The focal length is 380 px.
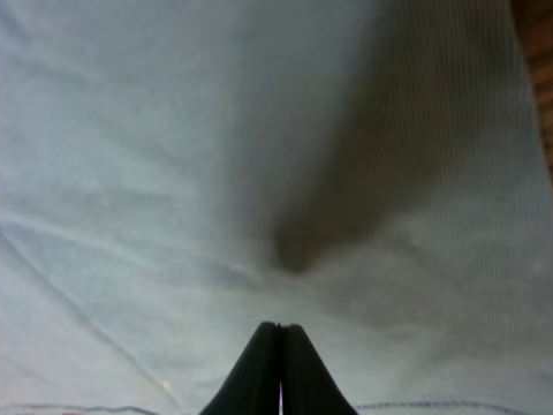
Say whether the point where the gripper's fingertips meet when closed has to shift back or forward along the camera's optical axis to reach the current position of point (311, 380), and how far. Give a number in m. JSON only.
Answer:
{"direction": "back", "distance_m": 0.032}

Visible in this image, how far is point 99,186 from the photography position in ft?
0.35

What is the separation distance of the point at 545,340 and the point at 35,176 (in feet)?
0.50

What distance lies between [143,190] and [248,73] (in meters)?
0.05

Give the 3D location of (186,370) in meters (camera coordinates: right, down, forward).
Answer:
(-0.039, 0.070, 0.160)

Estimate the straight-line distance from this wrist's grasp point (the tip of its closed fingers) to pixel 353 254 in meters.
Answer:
0.03

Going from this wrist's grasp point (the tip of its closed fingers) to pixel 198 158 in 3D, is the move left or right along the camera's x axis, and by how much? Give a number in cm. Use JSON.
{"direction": "left", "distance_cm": 2.0}

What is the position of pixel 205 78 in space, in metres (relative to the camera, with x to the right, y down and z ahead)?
(-0.015, -0.027, 0.079)

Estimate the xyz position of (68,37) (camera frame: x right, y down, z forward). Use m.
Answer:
(-0.045, -0.037, 0.081)

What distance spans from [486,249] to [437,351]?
43 mm

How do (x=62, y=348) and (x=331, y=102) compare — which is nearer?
(x=331, y=102)

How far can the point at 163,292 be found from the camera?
129mm

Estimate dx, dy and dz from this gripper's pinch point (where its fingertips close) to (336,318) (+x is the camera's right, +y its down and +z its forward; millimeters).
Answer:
(18, 0, 22)

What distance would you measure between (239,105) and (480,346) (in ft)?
0.32

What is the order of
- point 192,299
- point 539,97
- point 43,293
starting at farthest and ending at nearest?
1. point 43,293
2. point 192,299
3. point 539,97

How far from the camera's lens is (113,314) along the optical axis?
146mm

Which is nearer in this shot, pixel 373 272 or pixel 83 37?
pixel 83 37

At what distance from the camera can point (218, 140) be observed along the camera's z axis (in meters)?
0.09

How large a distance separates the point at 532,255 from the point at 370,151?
0.153 ft

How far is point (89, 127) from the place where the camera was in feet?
0.31

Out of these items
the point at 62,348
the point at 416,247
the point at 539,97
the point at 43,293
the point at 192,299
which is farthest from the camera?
the point at 62,348

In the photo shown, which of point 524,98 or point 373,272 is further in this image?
point 373,272

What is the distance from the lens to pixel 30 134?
0.10 meters

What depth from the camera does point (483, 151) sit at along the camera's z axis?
75mm

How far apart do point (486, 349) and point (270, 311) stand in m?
0.07

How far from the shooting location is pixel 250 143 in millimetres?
86

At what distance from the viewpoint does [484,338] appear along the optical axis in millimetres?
107
